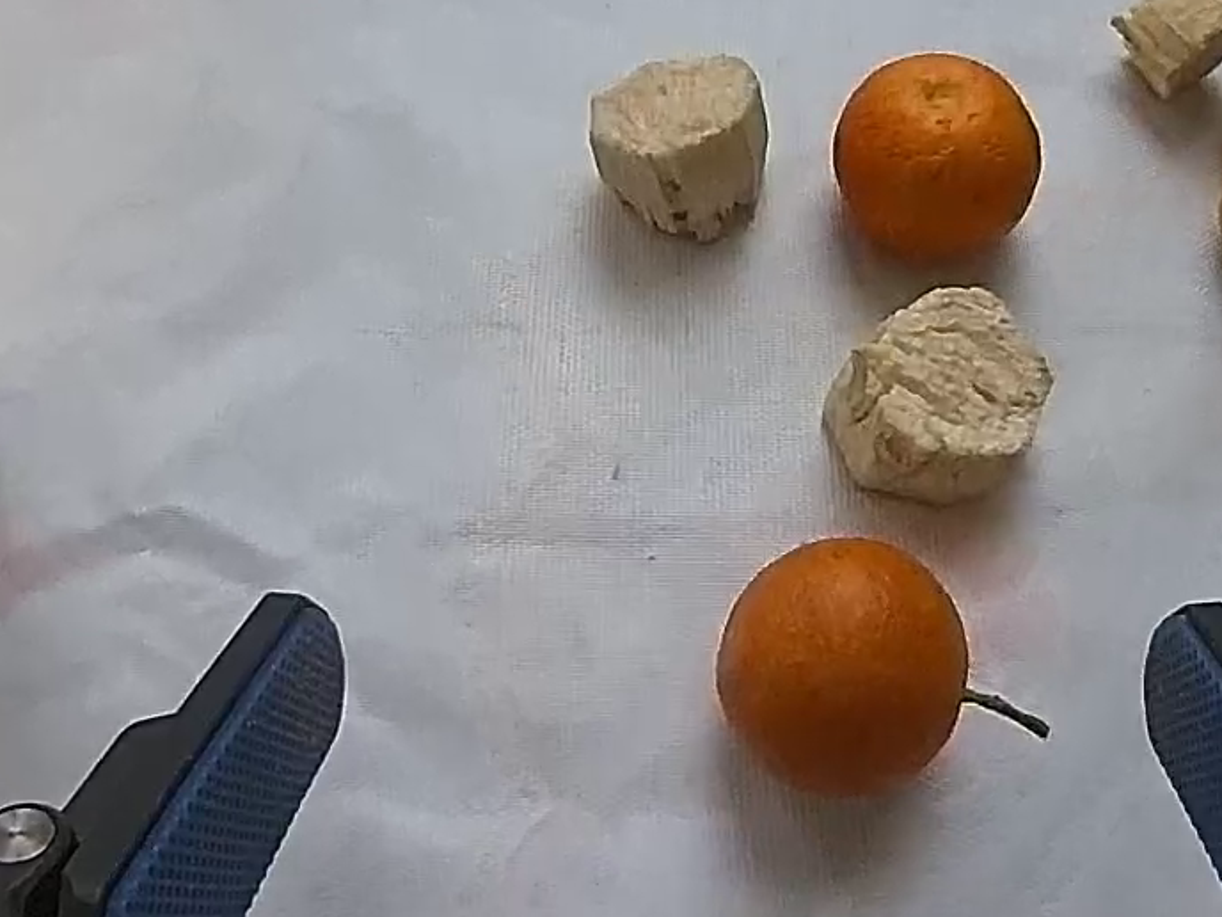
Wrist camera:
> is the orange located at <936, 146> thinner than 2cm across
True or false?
false
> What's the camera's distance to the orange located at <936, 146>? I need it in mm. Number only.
163
